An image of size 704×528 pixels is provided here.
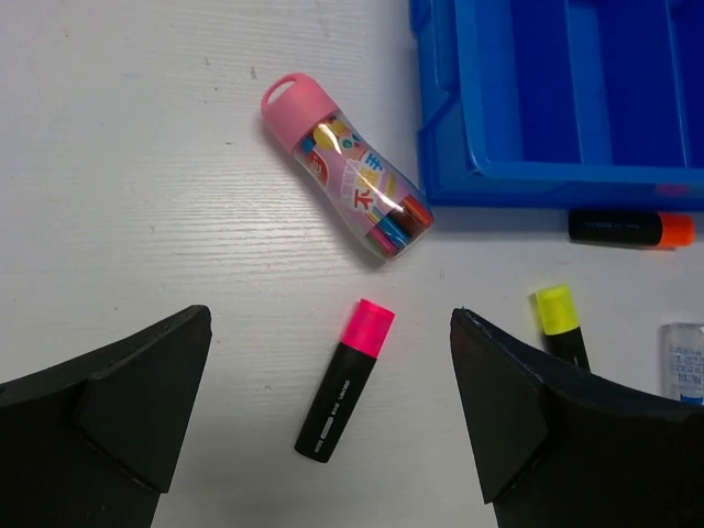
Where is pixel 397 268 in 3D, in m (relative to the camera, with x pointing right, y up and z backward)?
(0.038, -0.001, -0.303)

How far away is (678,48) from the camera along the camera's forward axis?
0.375 m

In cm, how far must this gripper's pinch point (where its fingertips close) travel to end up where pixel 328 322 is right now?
14.1

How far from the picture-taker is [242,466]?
0.269m

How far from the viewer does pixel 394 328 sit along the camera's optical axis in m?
0.298

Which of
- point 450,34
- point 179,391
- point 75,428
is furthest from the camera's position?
point 450,34

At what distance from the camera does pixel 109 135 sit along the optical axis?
27.1 cm

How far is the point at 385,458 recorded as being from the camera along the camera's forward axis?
28.9 centimetres

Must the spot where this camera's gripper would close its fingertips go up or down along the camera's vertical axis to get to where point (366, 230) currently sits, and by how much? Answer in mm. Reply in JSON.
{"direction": "up", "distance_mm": 40}

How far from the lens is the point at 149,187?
0.895 feet

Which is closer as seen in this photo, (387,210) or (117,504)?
(117,504)

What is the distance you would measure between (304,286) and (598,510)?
23.2 centimetres

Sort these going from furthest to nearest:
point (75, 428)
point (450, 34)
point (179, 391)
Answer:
point (450, 34) > point (179, 391) > point (75, 428)

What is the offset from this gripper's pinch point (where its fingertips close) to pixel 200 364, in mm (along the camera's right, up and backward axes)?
(-42, -15, 7)

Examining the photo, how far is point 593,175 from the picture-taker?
0.808 ft

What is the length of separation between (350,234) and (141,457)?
215mm

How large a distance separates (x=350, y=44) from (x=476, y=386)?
0.276 metres

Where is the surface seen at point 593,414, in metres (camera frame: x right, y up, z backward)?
(0.037, -0.022, -0.063)

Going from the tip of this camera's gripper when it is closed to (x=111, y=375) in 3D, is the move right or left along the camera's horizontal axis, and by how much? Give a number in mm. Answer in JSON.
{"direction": "left", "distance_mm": 43}

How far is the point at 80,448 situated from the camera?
0.079 meters

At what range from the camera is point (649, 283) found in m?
0.349

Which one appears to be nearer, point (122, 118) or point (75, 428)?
point (75, 428)

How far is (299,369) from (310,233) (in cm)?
9.0

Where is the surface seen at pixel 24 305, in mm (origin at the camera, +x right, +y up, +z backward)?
(-188, -22, -251)

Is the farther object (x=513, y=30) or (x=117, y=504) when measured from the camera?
(x=513, y=30)

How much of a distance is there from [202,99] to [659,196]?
0.325 m

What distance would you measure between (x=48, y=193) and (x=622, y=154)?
40.7 centimetres
